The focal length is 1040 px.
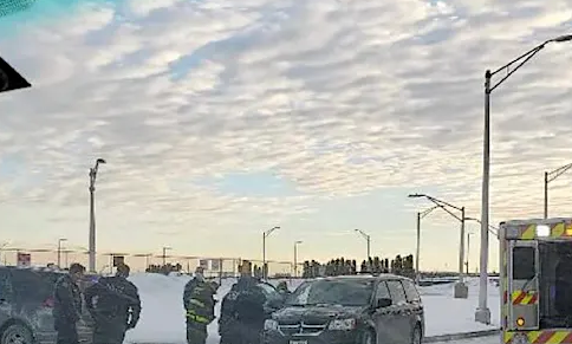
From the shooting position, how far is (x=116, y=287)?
13.5 metres

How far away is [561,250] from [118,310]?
329 inches

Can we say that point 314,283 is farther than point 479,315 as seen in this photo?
No

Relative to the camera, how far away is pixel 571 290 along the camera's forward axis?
1833 centimetres

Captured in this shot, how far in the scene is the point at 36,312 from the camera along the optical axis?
15945 mm

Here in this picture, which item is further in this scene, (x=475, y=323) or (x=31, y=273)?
(x=475, y=323)

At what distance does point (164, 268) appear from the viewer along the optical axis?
5613 centimetres

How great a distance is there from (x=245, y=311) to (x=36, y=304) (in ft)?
12.3

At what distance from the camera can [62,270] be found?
54.4 ft

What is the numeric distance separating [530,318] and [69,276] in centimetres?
759

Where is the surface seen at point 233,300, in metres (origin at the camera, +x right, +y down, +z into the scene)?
(-0.92, 2.25, 18.20)

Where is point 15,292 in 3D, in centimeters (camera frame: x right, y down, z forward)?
(-420, 188, 1628)

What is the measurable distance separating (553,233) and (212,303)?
5.96m

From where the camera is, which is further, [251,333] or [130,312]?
[251,333]

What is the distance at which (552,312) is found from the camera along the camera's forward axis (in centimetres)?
1788

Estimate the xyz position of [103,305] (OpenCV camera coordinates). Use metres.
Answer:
(-2.32, 1.70, 13.29)

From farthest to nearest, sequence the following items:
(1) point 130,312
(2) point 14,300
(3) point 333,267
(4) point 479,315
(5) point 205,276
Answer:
1. (3) point 333,267
2. (4) point 479,315
3. (5) point 205,276
4. (2) point 14,300
5. (1) point 130,312

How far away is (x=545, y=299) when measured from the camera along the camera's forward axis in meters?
17.8

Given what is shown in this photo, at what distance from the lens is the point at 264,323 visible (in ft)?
58.5

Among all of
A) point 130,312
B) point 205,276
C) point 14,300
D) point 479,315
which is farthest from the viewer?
point 479,315

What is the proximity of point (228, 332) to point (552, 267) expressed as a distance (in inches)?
228

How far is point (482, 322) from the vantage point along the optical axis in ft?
94.8

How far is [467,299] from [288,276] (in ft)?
64.6
